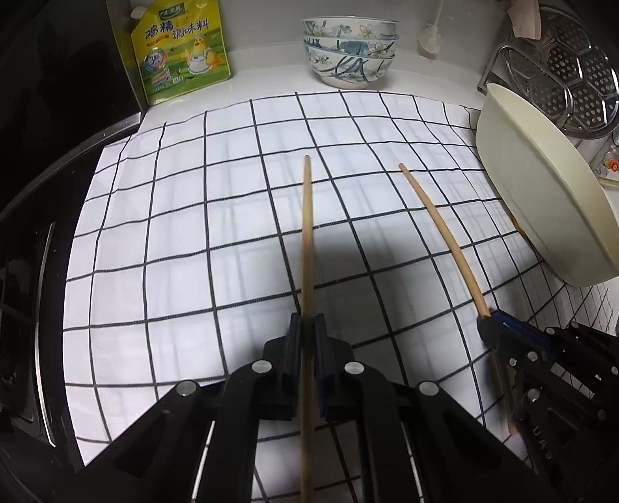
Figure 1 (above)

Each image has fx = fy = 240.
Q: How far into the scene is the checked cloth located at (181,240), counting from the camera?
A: 147mm
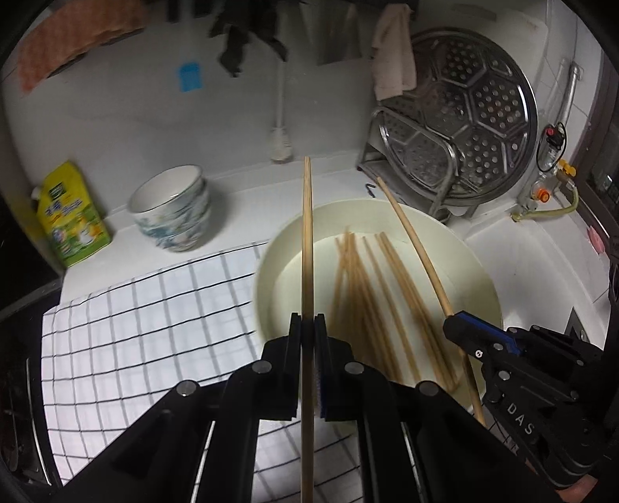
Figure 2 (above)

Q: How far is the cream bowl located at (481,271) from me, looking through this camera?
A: 262mm
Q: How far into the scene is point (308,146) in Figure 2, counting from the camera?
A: 449mm
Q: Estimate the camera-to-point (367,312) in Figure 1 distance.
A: 134mm
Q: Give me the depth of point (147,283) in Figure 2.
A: 282mm
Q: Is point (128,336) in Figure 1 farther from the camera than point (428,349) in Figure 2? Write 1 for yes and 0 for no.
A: 0
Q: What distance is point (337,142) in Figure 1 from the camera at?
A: 199mm
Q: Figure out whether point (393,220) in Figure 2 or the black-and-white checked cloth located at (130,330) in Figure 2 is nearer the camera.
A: the black-and-white checked cloth located at (130,330) in Figure 2
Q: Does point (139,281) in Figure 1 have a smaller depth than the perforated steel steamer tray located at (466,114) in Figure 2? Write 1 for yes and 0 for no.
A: 1
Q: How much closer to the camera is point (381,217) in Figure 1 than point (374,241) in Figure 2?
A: 181mm
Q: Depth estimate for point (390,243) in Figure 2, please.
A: 345mm
